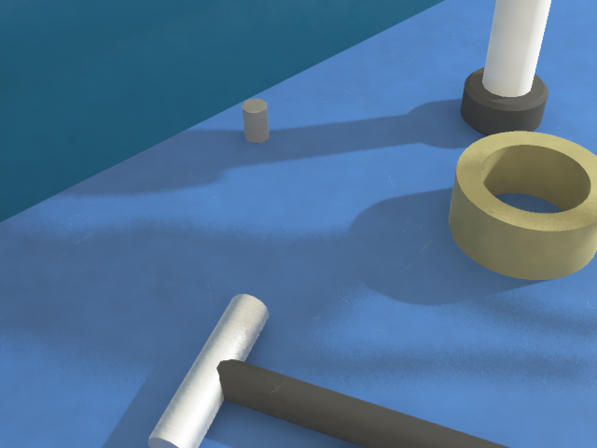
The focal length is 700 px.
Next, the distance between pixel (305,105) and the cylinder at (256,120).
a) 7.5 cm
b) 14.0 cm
a) 7.5 cm
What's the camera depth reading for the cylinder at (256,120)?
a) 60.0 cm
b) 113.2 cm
a) 60.0 cm
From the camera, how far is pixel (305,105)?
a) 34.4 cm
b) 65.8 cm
b) 65.8 cm
